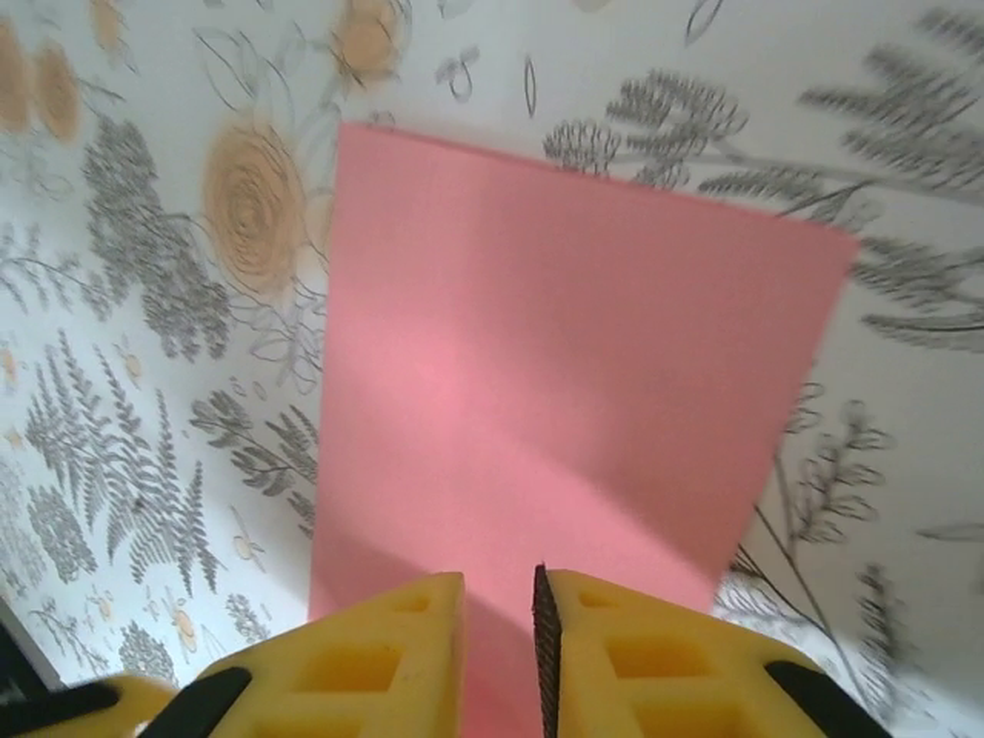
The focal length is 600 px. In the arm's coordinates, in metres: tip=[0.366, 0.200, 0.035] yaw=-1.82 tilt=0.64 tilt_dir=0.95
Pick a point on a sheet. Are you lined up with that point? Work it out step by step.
Sheet: pixel (569, 386)
Where the gripper would land if lowered vertically: (576, 533)
Error right in the picture ≈ -0.001 m
Error up in the picture ≈ 0.029 m
Picture right, in the arm's axes = (cos(yaw), sin(yaw)) = (cos(-1.82), sin(-1.82)) = (-0.247, -0.969)
Picture up, in the arm's axes = (-sin(yaw), cos(yaw)) = (0.969, -0.247)
Move = error right * picture right + error up * picture up = -0.001 * (-0.247, -0.969) + 0.029 * (0.969, -0.247) = (0.028, -0.006) m
Goal = tip + move = (0.366, 0.200) + (0.028, -0.006) = (0.394, 0.194) m
Length of the move = sqrt(0.028^2 + (-0.006)^2) = 0.029 m
Lined up (within 0.02 m)? 0.029 >= 0.02, so no
